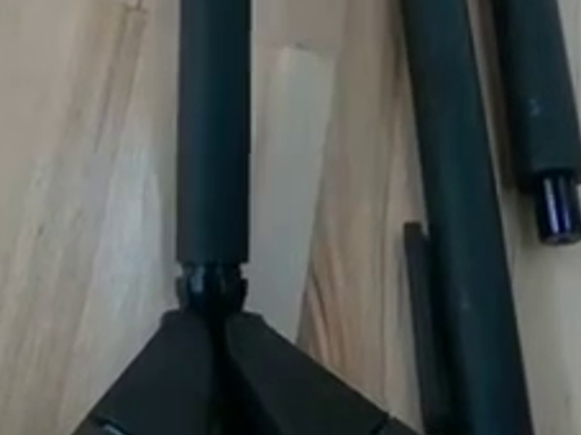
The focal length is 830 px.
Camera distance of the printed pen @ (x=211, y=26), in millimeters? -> Estimated at 114 mm.
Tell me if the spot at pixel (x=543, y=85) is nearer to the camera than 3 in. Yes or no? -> no
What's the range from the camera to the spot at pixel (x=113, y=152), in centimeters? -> Roughly 11.4 cm from the viewpoint.
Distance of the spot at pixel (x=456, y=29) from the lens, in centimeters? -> The spot at pixel (x=456, y=29) sits about 13.0 cm away.
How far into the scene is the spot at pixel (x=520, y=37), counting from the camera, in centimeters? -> The camera is 13.3 cm from the spot at pixel (x=520, y=37).
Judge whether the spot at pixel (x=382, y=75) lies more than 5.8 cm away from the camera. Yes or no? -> yes
